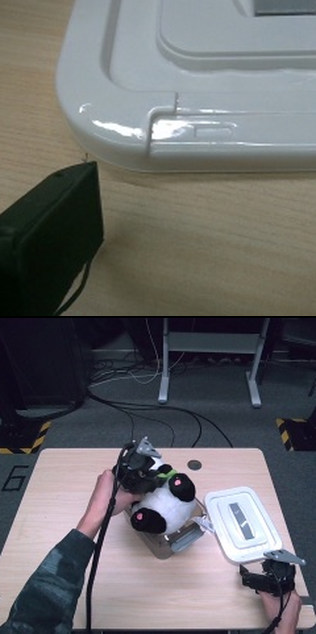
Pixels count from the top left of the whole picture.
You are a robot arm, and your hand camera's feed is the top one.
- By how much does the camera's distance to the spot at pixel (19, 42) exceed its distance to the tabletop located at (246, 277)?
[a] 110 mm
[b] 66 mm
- b
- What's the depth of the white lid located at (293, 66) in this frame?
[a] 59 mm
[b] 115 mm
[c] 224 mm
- b
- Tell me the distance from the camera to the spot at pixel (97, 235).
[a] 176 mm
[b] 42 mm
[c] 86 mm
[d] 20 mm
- c
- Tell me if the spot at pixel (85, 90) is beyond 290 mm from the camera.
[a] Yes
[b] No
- b
